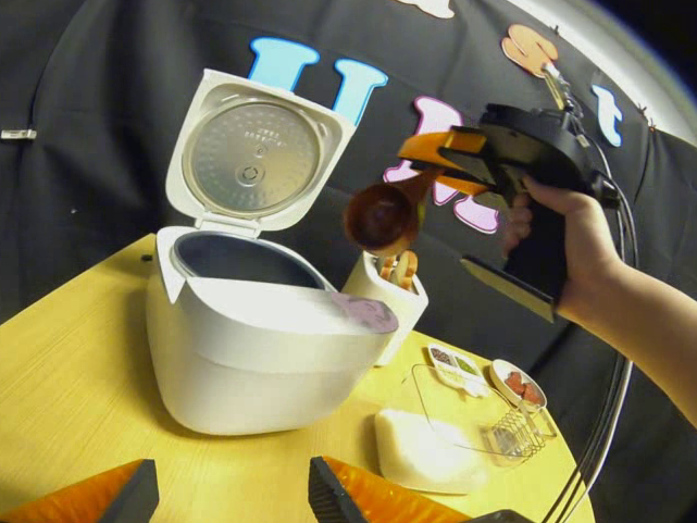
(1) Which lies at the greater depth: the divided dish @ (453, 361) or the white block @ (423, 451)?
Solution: The divided dish, by depth.
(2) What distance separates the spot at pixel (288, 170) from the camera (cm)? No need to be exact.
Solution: I'd say 50 cm.
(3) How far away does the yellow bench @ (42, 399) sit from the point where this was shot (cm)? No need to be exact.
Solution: 22 cm, roughly.
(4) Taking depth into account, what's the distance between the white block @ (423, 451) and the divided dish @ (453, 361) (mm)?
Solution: It's about 423 mm.
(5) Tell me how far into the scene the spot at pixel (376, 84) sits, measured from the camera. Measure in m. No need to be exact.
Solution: 0.75 m from the camera.
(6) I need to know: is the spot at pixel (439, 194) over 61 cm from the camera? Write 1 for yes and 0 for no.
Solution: 1
